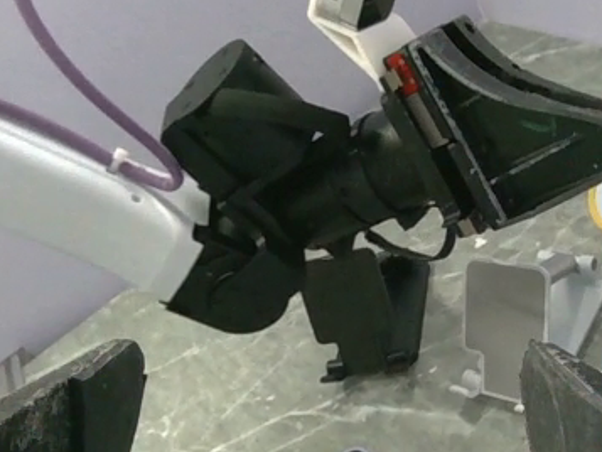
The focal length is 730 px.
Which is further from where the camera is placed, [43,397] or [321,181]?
[321,181]

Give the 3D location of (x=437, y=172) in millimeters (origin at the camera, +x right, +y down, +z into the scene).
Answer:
(67, -25, 353)

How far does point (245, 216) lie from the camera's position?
41.2 cm

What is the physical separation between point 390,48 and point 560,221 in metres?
0.303

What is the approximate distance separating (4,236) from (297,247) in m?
0.494

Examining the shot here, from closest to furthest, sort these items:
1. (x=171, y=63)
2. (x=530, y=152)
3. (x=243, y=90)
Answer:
(x=530, y=152) → (x=243, y=90) → (x=171, y=63)

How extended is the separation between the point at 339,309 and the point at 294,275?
0.140 m

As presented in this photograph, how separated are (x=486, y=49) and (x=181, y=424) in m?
0.426

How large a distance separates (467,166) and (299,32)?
0.556 m

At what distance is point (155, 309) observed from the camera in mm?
801

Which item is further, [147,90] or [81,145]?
[147,90]

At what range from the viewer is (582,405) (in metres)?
0.103

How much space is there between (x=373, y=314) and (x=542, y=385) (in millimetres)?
420

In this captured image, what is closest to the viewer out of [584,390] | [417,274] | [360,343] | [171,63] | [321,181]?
[584,390]

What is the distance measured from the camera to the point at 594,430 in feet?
0.319

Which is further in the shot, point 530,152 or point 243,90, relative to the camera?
point 243,90

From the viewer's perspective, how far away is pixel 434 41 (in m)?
0.349

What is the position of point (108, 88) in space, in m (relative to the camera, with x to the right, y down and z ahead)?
(-0.201, -0.144, 0.800)

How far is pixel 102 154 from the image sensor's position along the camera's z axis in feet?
1.336

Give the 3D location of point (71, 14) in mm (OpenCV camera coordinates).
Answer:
(-227, -210, 761)

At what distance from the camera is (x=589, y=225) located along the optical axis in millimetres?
575

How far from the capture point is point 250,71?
0.381 meters

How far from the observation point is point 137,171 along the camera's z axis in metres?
0.409
